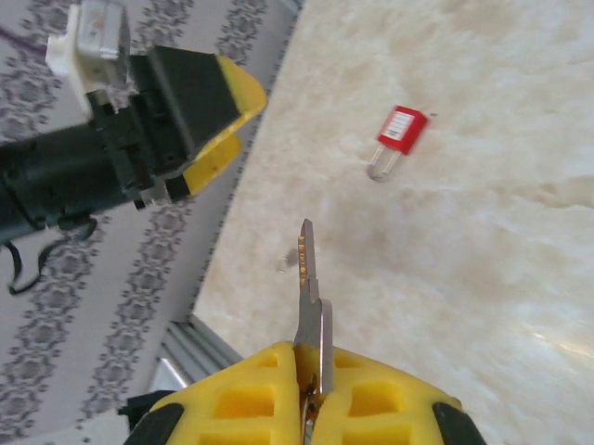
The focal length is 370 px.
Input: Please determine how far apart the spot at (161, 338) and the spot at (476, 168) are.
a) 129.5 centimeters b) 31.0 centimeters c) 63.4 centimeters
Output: c)
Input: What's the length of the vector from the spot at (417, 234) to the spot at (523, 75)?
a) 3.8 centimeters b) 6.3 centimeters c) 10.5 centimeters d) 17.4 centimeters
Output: d)
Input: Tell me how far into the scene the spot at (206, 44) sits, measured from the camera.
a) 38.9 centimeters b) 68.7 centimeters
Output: b)
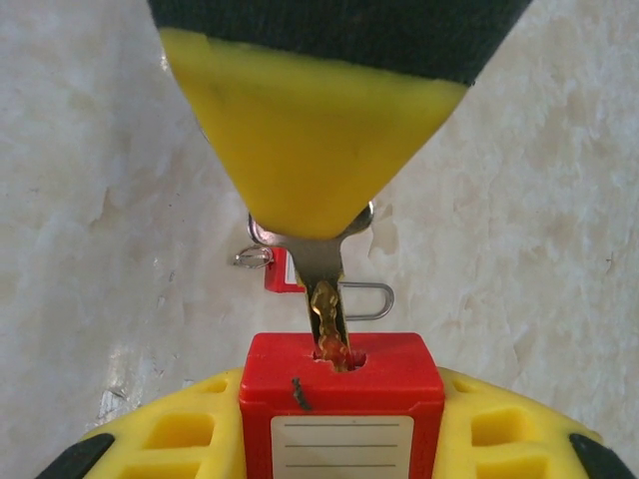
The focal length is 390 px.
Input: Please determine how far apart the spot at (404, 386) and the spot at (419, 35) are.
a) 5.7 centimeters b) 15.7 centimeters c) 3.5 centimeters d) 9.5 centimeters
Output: a)
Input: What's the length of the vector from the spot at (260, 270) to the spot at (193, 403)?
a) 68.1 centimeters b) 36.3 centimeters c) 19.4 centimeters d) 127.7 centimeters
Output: c)
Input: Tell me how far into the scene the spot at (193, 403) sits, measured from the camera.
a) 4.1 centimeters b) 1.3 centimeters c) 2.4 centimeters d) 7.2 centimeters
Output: d)
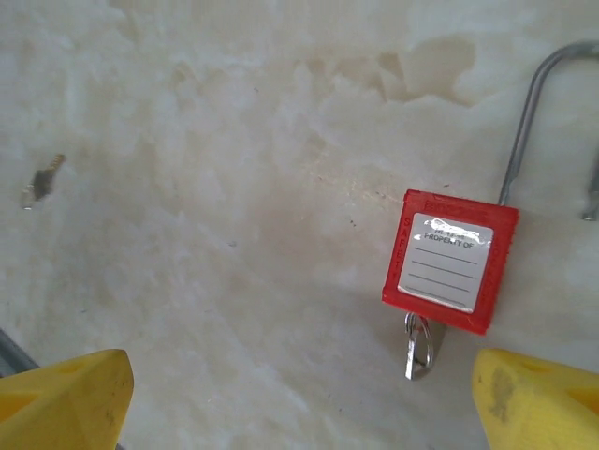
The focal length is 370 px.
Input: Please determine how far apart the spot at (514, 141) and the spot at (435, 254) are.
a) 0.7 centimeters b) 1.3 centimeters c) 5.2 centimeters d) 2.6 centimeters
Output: c)
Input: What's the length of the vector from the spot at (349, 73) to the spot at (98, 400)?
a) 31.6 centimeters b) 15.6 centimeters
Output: b)
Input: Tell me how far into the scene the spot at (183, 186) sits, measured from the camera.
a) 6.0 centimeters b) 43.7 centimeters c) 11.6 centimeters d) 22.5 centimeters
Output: d)
